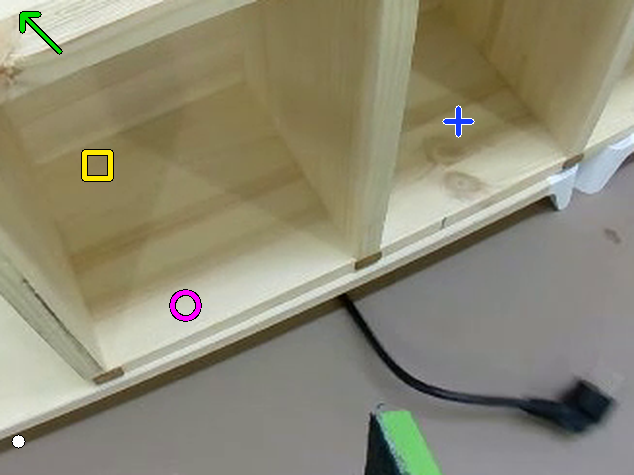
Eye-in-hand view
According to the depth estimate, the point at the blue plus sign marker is 526mm from the camera.
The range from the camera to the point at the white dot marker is 472mm.
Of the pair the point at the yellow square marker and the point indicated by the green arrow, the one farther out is the point at the yellow square marker.
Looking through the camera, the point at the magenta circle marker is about 458mm away.
